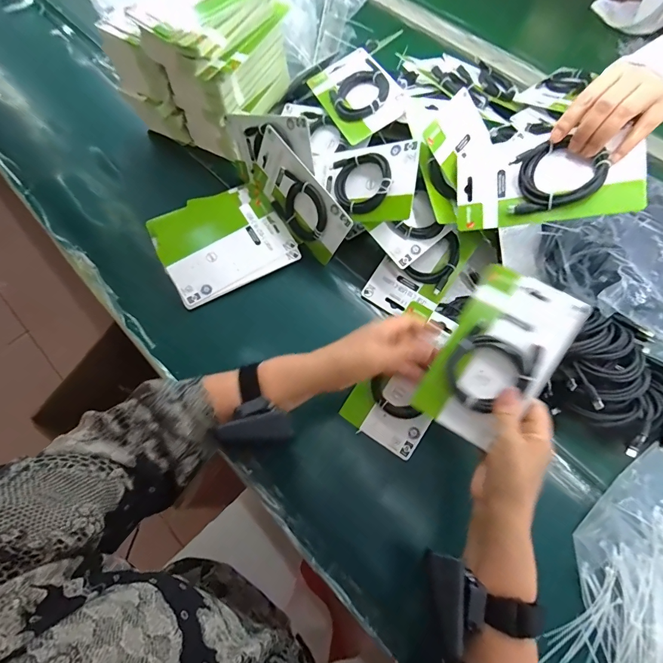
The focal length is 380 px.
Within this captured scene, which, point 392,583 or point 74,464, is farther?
point 392,583

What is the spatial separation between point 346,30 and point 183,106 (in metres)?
0.390

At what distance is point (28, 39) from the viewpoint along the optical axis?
0.911 m

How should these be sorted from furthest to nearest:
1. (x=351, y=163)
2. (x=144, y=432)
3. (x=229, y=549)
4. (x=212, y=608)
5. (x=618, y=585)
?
1. (x=229, y=549)
2. (x=351, y=163)
3. (x=618, y=585)
4. (x=144, y=432)
5. (x=212, y=608)

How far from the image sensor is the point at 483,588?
12.20 inches

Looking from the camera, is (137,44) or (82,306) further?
(82,306)

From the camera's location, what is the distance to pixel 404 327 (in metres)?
0.430

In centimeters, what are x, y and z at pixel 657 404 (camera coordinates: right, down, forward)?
(36.9, 8.2, 42.9)

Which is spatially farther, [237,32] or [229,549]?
[229,549]

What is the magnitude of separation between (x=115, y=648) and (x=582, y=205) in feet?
1.745

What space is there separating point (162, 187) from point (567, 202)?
0.654 metres

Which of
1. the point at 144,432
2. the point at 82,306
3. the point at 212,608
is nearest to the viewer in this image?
the point at 212,608

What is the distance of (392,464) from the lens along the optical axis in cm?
46.5

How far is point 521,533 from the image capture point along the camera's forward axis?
12.63 inches

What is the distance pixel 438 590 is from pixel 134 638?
0.739 feet

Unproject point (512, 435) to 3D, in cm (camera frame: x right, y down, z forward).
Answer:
(16.5, 9.5, 34.7)

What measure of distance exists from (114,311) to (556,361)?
56.2 centimetres

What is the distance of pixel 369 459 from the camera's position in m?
0.471

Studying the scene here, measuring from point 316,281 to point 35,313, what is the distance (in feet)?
8.124

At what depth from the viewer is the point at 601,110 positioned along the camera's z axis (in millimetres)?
366

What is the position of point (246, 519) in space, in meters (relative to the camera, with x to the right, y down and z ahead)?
(-0.144, 0.318, 0.643)

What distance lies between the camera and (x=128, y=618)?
228 millimetres

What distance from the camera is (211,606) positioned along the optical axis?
29.1cm
